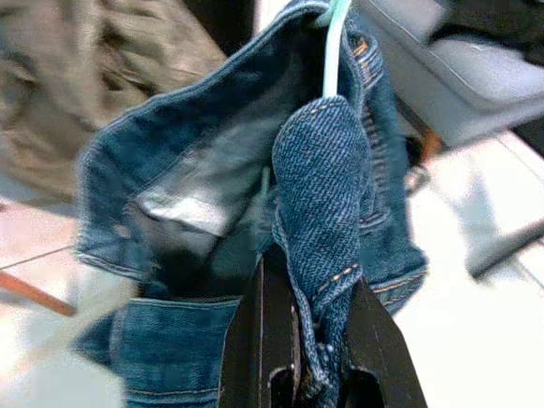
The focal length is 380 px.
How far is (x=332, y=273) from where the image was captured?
3.05 inches

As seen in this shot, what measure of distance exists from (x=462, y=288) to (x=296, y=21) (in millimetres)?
1071

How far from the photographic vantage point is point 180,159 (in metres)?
0.15

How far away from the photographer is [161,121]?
5.65 inches

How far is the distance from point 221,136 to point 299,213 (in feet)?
0.25

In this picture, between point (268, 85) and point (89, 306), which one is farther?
point (89, 306)

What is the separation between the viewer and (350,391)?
6.7 cm

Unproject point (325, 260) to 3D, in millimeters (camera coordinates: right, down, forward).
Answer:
(11, 12, 78)

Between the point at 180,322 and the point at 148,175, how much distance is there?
0.06m

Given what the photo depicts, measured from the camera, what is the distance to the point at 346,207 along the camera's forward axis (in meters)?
0.08

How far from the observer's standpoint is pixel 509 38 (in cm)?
90.1

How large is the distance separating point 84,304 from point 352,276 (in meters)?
0.98

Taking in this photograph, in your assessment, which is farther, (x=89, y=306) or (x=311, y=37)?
(x=89, y=306)

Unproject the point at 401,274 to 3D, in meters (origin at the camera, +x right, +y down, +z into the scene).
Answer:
(0.046, 0.025, 0.134)

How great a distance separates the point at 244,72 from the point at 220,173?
1.85 inches

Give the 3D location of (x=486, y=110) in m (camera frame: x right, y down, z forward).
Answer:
(0.520, -0.227, 0.914)

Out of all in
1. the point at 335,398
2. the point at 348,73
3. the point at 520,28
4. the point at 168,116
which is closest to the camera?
the point at 335,398

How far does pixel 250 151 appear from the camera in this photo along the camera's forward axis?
0.493ft

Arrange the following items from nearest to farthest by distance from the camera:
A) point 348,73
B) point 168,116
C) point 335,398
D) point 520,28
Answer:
point 335,398 → point 348,73 → point 168,116 → point 520,28

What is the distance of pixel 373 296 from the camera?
0.08 m

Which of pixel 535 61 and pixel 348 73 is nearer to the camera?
pixel 348 73

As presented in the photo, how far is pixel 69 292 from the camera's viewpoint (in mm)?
916
